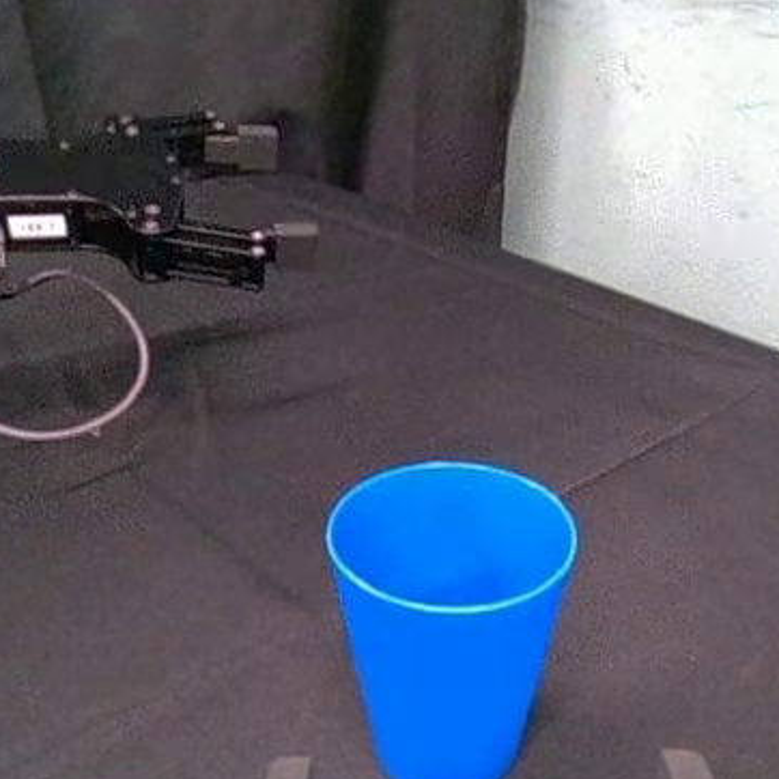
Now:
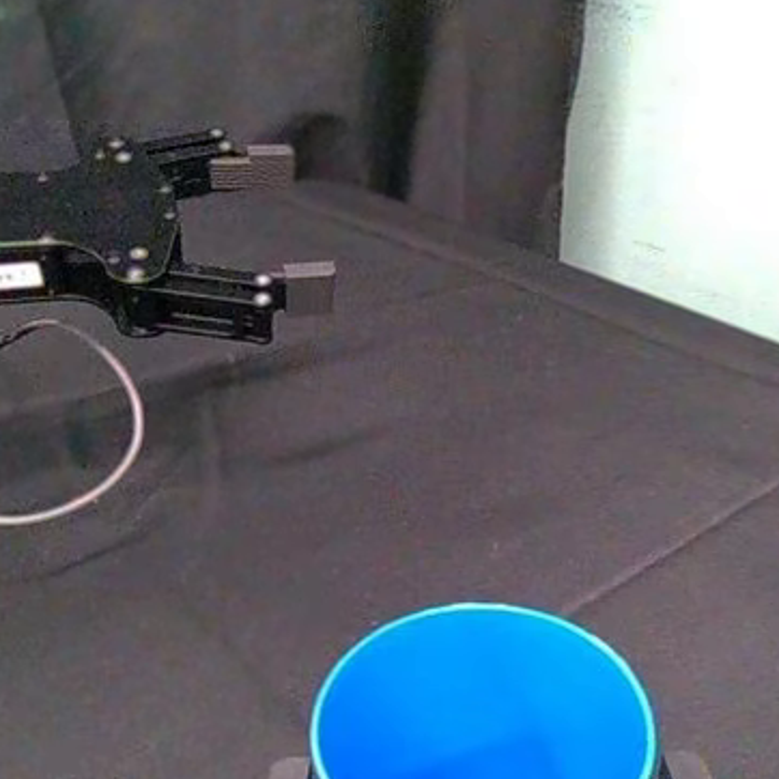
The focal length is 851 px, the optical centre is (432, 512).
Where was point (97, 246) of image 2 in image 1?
[117, 202]
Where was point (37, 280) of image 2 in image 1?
[62, 231]
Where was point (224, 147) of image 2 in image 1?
[218, 126]
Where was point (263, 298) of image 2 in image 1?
[258, 250]
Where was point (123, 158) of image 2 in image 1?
[132, 131]
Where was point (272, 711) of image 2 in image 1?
[266, 590]
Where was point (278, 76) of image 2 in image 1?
[243, 73]
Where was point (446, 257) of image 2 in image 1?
[400, 242]
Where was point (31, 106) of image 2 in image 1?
[7, 92]
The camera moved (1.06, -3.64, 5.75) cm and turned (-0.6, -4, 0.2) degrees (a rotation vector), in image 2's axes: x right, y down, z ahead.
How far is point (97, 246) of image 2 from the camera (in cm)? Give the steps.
In image 1: (117, 202)
Lens distortion: small
Without the rotation = (117, 202) rotated by (0.6, 4, -0.2) degrees = (181, 200)
Parallax in x = 181 - 97 = 84 px
Pixels from centre = 181 - 432 = -251 px
Depth = (focal length * move right - pixels from centre * move ahead) / parallax = (851 * 1.06 - (-251) * 5.75) / 84 = (902.06 - (-1443.25)) / 84 = 2345.31 / 84 = 27.9 cm
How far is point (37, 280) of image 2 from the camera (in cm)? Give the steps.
In image 1: (62, 231)
Lens distortion: small
Without the rotation = (62, 231) rotated by (0.6, 4, -0.2) degrees = (129, 230)
Parallax in x = 129 - 37 = 92 px
Pixels from centre = 129 - 432 = -303 px
Depth = (focal length * move right - pixels from centre * move ahead) / parallax = (851 * 1.06 - (-303) * 5.75) / 92 = (902.06 - (-1742.25)) / 92 = 2644.31 / 92 = 28.7 cm
